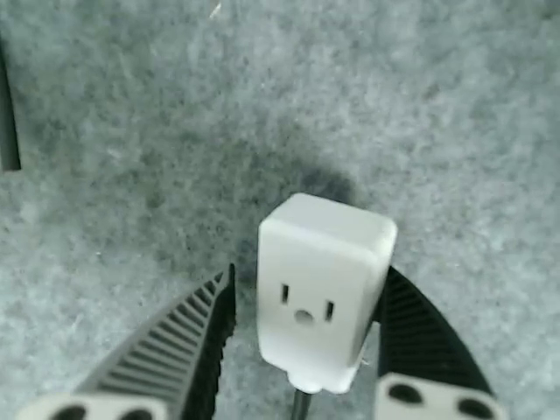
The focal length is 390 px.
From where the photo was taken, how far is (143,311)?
5.15 inches

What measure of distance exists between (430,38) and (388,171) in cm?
3.5

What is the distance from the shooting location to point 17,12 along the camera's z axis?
0.101 m

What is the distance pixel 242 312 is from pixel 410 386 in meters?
0.067

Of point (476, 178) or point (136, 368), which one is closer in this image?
point (136, 368)

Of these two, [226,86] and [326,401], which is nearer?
[226,86]

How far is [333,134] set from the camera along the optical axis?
10.9 cm

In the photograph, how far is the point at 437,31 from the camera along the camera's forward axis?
0.100 m

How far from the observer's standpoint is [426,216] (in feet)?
0.384

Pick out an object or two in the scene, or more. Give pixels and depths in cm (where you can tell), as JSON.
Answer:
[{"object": "grey carpet-like table cover", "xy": [132, 131], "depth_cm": 11.1}, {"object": "white boxy plastic socket block", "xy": [323, 280]}]

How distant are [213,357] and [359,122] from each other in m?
0.072

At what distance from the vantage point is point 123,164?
0.114m

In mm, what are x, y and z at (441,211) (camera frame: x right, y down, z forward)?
(48, 0, 116)

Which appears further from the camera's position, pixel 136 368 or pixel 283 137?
pixel 283 137

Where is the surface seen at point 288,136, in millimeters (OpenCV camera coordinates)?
(3, -21, 110)

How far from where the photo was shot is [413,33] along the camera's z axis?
0.100 metres

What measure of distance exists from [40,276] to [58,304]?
0.011 m

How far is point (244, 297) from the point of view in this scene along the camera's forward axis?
0.420 feet
